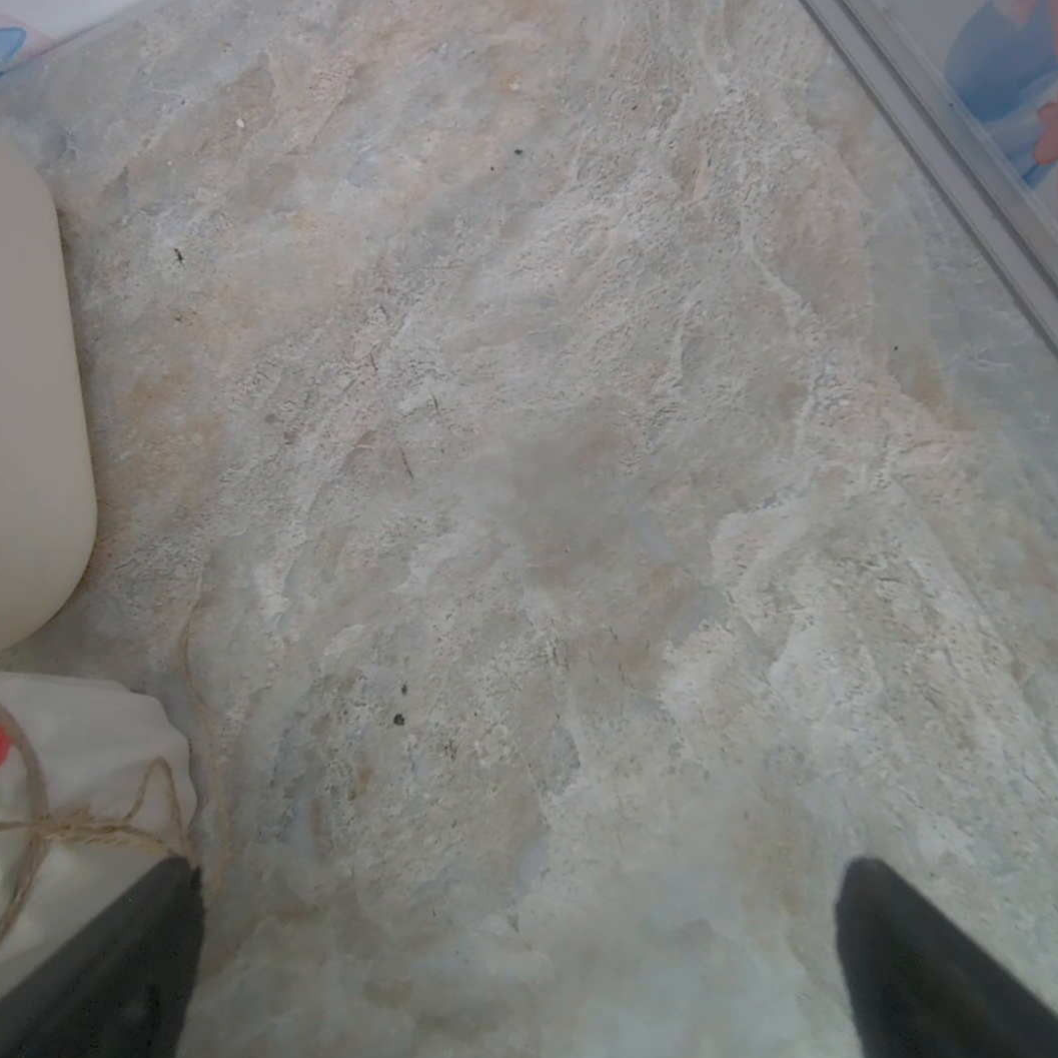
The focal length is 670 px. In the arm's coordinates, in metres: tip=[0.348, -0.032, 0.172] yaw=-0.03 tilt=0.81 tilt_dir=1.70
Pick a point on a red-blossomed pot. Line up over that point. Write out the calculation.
Red-blossomed pot: pixel (68, 763)
Going straight down, the gripper lands at: (605, 815)
Error right in the picture ≈ -0.167 m
Error up in the picture ≈ 0.015 m
Picture right, in the arm's axes = (cos(yaw), sin(yaw)) = (cos(-0.03), sin(-0.03)) = (1.000, -0.030)
Picture up, in the arm's axes = (-sin(yaw), cos(yaw)) = (0.030, 1.000)
Move = error right · picture right + error up · picture up = -0.167 · (1.000, -0.030) + 0.015 · (0.030, 1.000) = (-0.167, 0.020) m
Target = tip + move = (0.348, -0.032) + (-0.167, 0.020) = (0.181, -0.012) m
Distance to move = √((-0.167)² + 0.020²) = 0.168 m
Lined up to begin with (within 0.02 m)? 0.168 ≥ 0.02, so no
